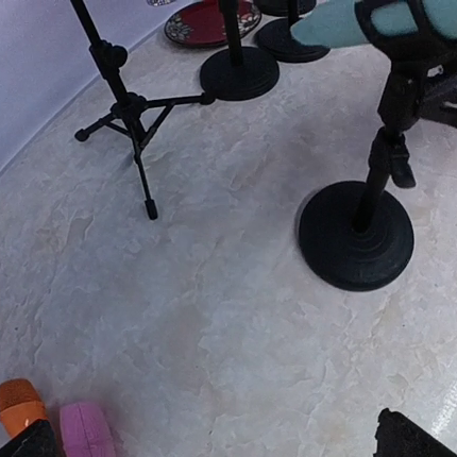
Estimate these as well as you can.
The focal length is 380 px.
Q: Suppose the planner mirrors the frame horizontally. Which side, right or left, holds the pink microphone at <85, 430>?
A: right
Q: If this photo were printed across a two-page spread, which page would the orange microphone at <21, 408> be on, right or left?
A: left
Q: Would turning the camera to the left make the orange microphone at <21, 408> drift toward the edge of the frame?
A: no
